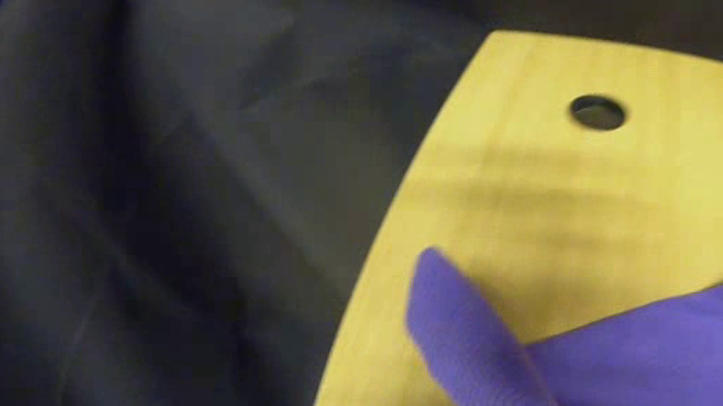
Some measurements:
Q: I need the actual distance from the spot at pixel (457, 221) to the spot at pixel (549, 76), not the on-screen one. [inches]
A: 8.8 in
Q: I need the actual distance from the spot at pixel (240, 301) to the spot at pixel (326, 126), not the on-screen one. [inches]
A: 12.7 in
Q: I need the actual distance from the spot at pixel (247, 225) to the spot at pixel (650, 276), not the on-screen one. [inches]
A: 22.6 in
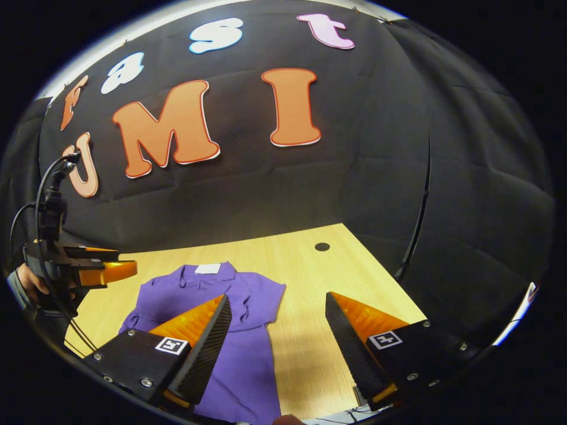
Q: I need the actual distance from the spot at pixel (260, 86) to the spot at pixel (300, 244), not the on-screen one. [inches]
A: 24.1 in
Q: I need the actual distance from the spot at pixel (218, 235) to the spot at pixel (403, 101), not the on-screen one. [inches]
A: 36.8 in
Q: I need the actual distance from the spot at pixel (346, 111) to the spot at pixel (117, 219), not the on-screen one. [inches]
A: 38.2 in
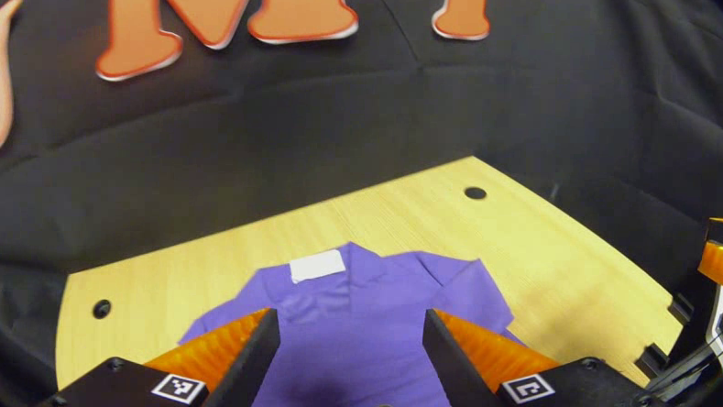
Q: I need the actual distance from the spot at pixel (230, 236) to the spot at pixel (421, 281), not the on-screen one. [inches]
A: 16.3 in
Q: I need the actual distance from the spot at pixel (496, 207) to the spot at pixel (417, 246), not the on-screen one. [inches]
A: 9.2 in
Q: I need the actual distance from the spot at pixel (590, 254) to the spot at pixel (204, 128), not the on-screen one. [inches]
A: 31.0 in
